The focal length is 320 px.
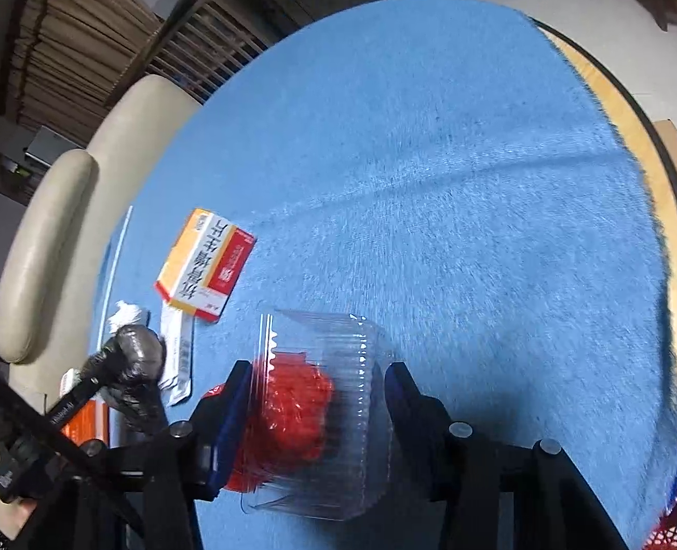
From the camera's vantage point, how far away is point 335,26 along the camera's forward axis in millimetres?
378

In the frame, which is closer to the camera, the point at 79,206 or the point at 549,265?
the point at 549,265

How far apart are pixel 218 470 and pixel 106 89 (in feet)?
12.716

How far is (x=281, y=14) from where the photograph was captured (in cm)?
129.5

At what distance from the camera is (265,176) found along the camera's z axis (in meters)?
0.302

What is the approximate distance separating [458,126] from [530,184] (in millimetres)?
70

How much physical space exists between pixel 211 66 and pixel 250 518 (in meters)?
2.343

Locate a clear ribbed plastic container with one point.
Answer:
[327,411]

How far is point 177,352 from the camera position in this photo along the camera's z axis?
0.843 feet

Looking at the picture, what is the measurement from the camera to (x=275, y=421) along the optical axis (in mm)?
115

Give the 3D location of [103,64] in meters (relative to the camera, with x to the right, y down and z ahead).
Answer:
(-2.263, -2.130, 1.983)

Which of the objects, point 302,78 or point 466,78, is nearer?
point 466,78

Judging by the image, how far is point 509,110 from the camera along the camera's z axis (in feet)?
0.557

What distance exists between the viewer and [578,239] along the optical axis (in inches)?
4.90

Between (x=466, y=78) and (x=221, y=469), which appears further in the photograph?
(x=466, y=78)

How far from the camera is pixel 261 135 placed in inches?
13.57

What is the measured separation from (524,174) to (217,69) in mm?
2273

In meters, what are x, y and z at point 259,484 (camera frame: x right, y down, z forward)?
(-0.031, 0.087, 0.109)
